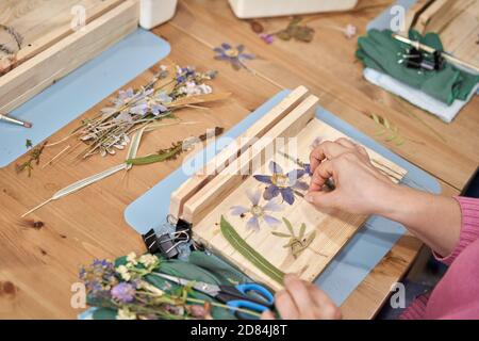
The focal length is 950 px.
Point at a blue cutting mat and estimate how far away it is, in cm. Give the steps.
Pixel: (352, 250)
Opposite edges: (133, 201), (403, 229)
Span in pixels = √((403 - 133)² + (229 - 201)²) = 271 px
Physical span ≈ 38.8 cm
Distance = focal length · physical span / span in pixels = 950 · 38.8 / 271 = 136.0 cm
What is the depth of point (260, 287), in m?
1.268
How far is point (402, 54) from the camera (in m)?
1.604
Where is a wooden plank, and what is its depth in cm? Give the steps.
Pixel: (296, 213)
Opposite edges: (194, 230), (405, 173)
Span in pixels = √((405 - 194)² + (230 - 173)²) = 219 px
Physical span ≈ 30.5 cm
Distance = focal length · physical span / span in pixels = 950 · 30.5 / 219 = 132.3 cm
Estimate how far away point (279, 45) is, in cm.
162.5
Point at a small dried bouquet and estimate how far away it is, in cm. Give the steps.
Pixel: (145, 108)
Opposite edges: (83, 141), (215, 71)
Span in pixels = √((215 - 83)² + (141 - 71)²) = 149 px
Physical span ≈ 22.9 cm
Distance = focal length · physical span / span in pixels = 950 · 22.9 / 149 = 146.0 cm
